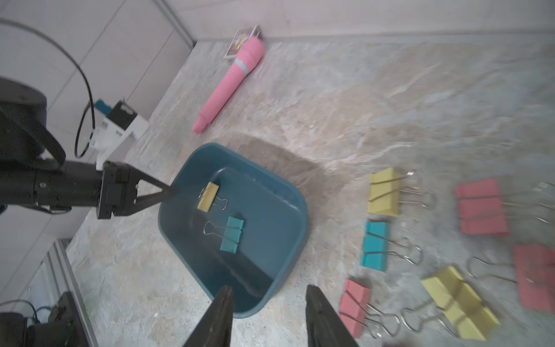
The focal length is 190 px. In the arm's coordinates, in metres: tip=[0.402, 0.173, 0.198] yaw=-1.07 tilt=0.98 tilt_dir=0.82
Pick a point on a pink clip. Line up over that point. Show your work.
Pink clip: pixel (480, 204)
Where the gripper would land: (331, 288)
Gap right in the picture ≈ 0.162 m
Gap up in the picture ≈ 0.075 m
Picture right, in the arm's axes = (cos(yaw), sin(yaw)) = (cos(-1.07), sin(-1.07)) = (0.480, -0.877)
Picture up, in the arm's axes = (-sin(yaw), cos(yaw)) = (0.877, 0.480)
Move = gap right · picture right + gap up · picture up = 0.162 · (0.480, -0.877) + 0.075 · (0.877, 0.480) = (0.144, -0.106) m
Target = tip + move = (0.402, 0.173) + (0.144, -0.106) = (0.546, 0.067) m
Length of the move = √(0.144² + (-0.106)²) = 0.179 m
Lined up before the move (within 0.02 m)? 0.179 ≥ 0.02, so no
